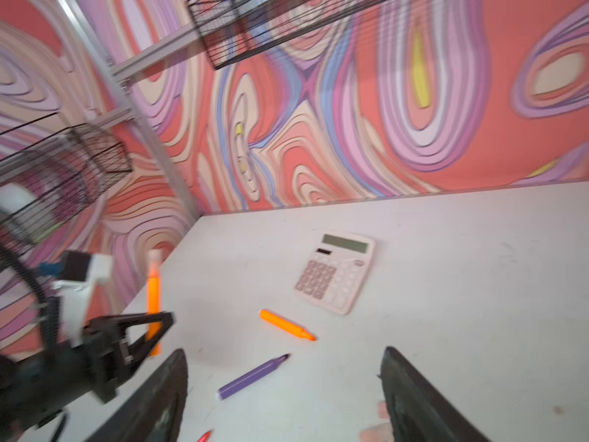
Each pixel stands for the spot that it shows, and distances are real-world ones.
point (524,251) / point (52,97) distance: 997 mm.
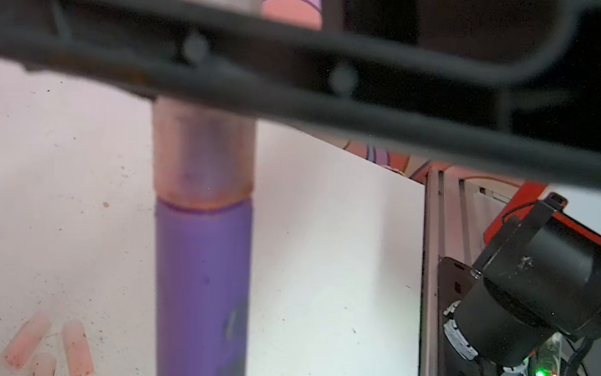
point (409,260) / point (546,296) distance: 177 mm.
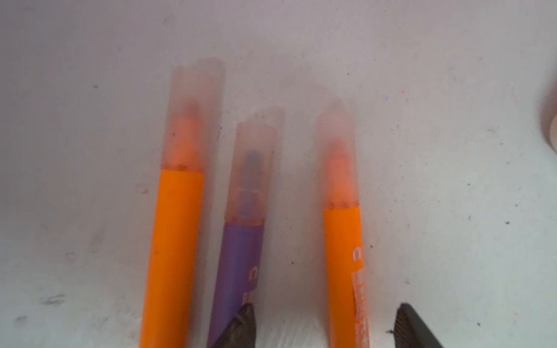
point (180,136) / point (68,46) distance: 58 mm.
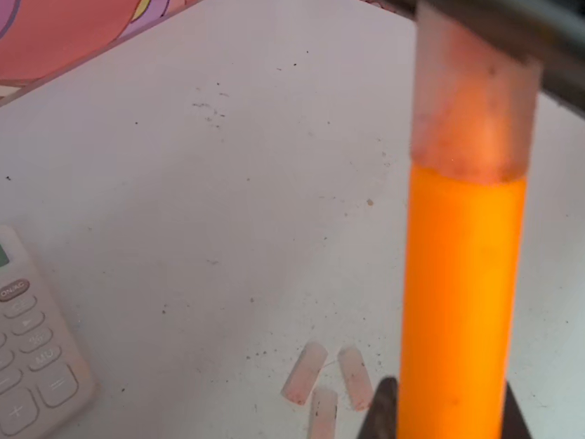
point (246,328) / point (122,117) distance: 275 mm.
